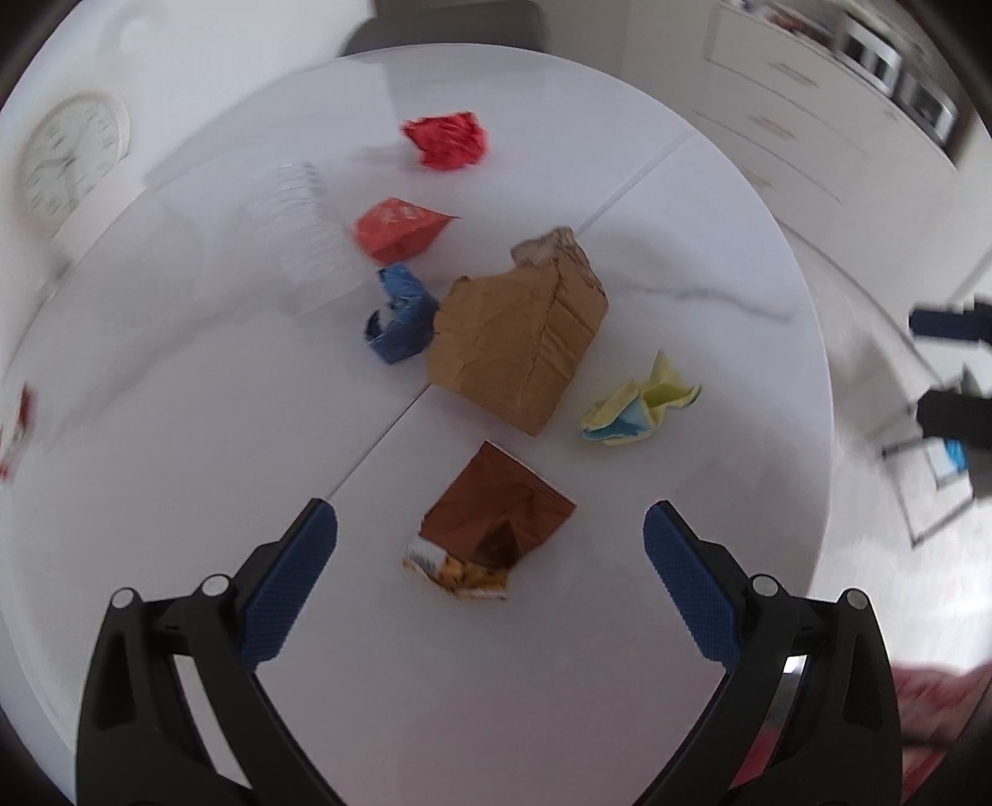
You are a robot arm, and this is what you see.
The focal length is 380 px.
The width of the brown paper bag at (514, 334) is 6.6 cm.
